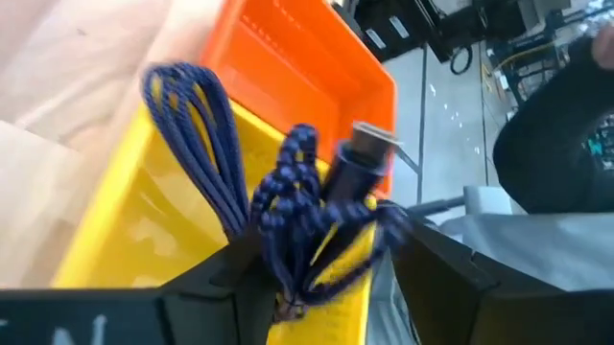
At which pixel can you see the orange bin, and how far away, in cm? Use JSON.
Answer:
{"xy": [307, 57], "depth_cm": 25.1}

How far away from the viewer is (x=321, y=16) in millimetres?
220

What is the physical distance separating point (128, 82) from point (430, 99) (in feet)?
8.839

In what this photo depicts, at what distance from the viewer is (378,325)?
67.5 cm

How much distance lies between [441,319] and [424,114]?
2.559 metres

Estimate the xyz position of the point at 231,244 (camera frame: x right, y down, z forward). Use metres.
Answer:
(-0.020, 0.018, 0.080)

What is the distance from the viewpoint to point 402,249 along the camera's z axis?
91 millimetres

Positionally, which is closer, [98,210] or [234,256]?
[234,256]

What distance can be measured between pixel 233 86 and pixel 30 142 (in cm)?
11.6

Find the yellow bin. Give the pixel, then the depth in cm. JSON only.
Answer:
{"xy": [126, 239], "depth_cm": 16.2}

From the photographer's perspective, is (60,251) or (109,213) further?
(60,251)

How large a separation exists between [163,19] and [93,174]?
4.41 inches

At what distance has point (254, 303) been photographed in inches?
2.81

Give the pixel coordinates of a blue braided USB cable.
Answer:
(287, 207)

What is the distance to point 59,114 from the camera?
0.153 m

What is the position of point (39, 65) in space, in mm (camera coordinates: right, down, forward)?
(-132, -54, 151)

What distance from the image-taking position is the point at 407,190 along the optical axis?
78.51 inches

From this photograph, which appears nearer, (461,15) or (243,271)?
(243,271)

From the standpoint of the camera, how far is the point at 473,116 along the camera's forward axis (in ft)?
11.318

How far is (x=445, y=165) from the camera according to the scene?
2.566 m
